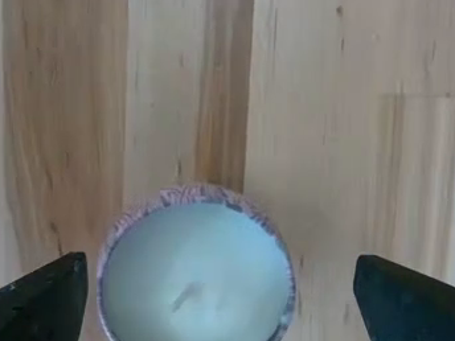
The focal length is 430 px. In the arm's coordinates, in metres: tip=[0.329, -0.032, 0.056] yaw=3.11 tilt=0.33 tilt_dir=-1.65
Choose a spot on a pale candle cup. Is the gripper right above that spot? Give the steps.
Pale candle cup: at (197, 280)
Where the gripper would land: (215, 267)
Offset right in the image ≈ -0.005 m
Offset up in the image ≈ -0.005 m
Image right, in the arm's axes = (cos(yaw), sin(yaw)) = (cos(3.11), sin(3.11)) = (-1.000, 0.032)
Image up, in the arm's axes = (-sin(yaw), cos(yaw)) = (-0.032, -1.000)
Move = offset right × image right + offset up × image up = -0.005 × (-1.000, 0.032) + (-0.005) × (-0.032, -1.000) = (0.005, 0.005) m
Goal = tip + move = (0.329, -0.032) + (0.005, 0.005) = (0.334, -0.027) m
Length of the move = √(0.005² + 0.005²) = 0.007 m
Lined up (within 0.02 m)? 0.007 < 0.02, so yes
